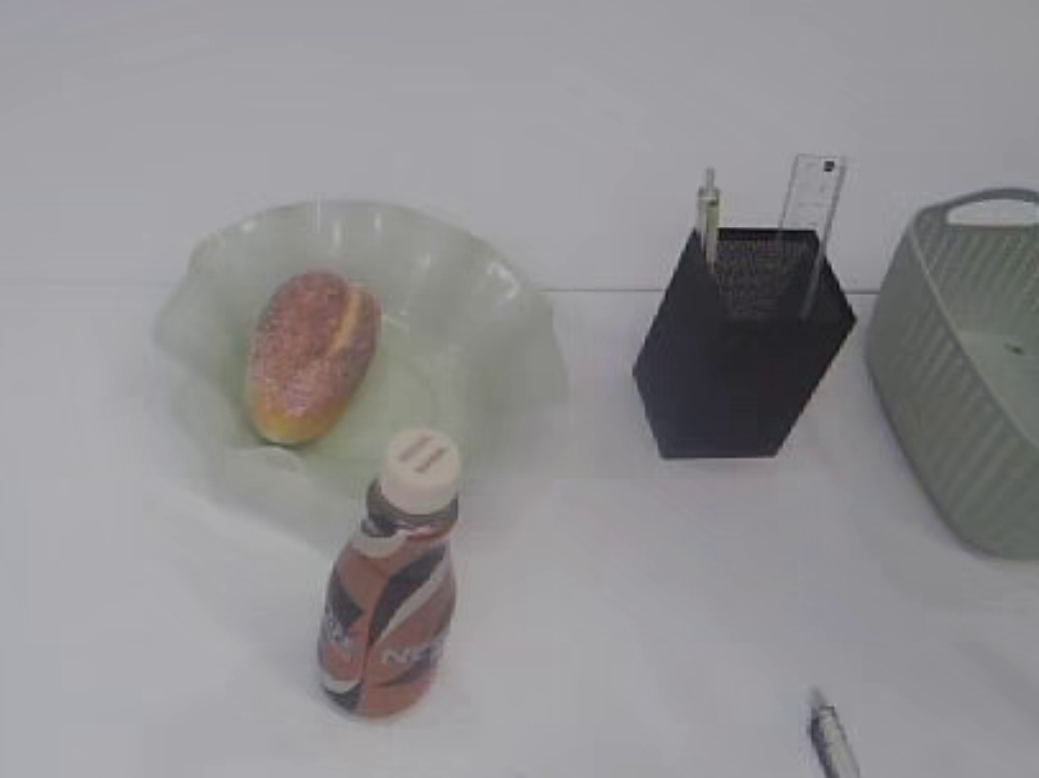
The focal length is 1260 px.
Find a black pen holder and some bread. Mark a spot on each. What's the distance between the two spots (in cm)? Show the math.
Black pen holder: at (733, 364), depth ≈ 65.7 cm
Bread: at (318, 326), depth ≈ 65.9 cm
Gap across the image ≈ 21.7 cm
Depth gap = 65.9 - 65.7 = 0.2 cm
Straight-line distance = √(gap across the image² + depth gap²) = √(21.7² + 0.2²) = 21.7 cm
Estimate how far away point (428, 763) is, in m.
0.589
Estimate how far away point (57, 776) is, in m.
0.563
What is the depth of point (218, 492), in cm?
66.5
